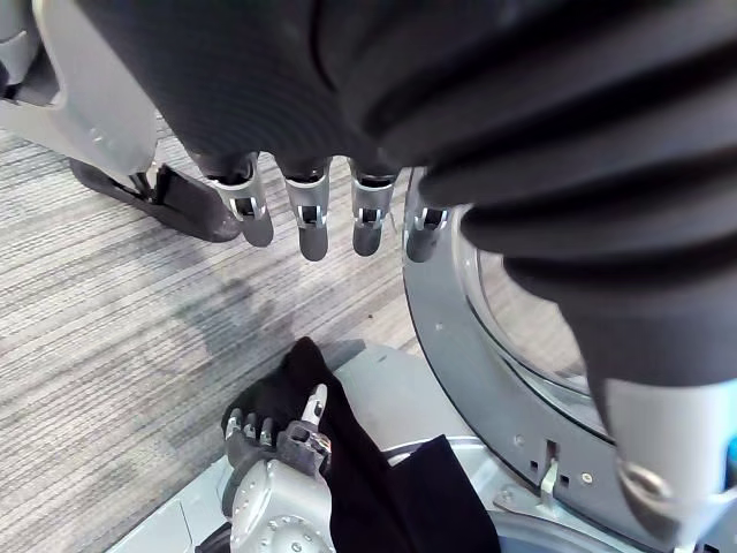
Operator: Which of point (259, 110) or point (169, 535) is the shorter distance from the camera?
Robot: point (259, 110)
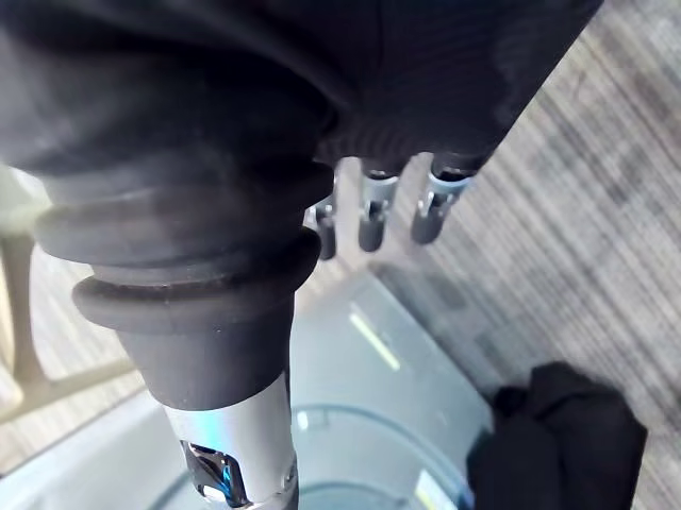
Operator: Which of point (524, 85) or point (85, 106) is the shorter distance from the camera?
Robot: point (85, 106)
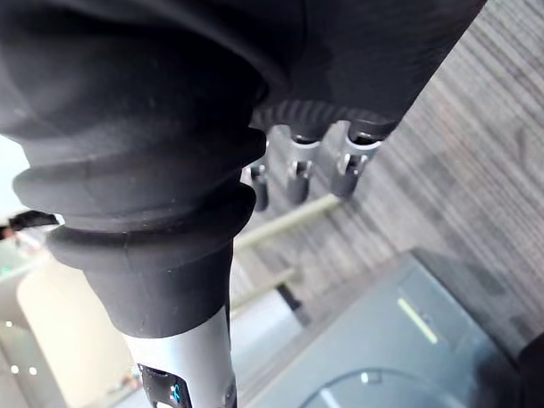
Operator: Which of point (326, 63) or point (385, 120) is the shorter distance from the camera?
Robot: point (326, 63)
